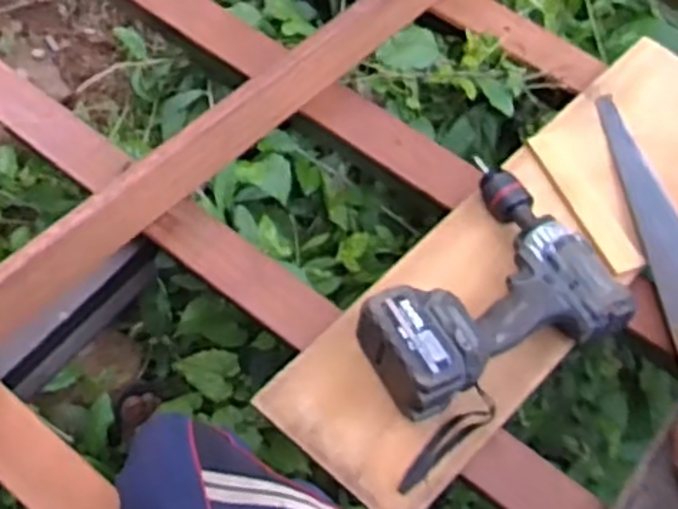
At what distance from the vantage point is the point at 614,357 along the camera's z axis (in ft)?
4.003

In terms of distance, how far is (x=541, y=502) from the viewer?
77.8cm

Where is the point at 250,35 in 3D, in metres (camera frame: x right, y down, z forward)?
(-0.113, -0.278, 1.022)

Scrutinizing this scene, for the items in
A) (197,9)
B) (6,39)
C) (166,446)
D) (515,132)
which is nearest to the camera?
(166,446)

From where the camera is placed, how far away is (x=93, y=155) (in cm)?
91.9

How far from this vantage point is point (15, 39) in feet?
4.422

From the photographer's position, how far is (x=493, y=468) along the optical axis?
0.782 m

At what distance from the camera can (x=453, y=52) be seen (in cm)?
107.9

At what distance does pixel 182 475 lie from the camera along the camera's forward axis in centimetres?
67.1

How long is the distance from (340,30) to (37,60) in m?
0.647

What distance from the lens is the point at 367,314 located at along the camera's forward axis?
76.9 centimetres

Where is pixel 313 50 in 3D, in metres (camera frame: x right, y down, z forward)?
(-0.030, -0.232, 0.927)

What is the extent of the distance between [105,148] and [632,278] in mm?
602

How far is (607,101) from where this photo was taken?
98.9 cm

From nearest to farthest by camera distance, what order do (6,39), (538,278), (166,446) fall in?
(166,446) < (538,278) < (6,39)

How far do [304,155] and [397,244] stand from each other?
17.4 centimetres

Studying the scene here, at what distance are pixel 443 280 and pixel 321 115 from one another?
255 millimetres

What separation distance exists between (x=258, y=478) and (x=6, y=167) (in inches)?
21.21

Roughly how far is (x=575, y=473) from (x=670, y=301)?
1.172 ft

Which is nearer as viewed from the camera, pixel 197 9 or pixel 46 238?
pixel 46 238

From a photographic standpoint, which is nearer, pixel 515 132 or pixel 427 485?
pixel 427 485

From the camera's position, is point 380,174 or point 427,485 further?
point 380,174

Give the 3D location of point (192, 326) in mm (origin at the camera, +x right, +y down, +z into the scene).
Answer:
(-188, 92, 1033)
